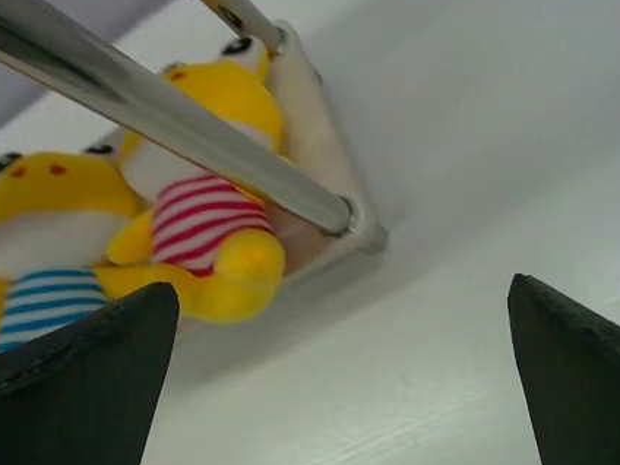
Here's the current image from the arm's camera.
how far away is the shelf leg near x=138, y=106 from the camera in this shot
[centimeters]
roughly 22.5 cm

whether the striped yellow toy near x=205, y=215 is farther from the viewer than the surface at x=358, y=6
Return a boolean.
false

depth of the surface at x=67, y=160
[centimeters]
roughly 43.7 cm

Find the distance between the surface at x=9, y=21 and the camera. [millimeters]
roughly 179 mm

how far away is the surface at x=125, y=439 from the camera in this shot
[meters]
roughly 0.121 m

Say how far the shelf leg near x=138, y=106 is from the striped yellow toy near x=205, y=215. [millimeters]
roughly 129 mm

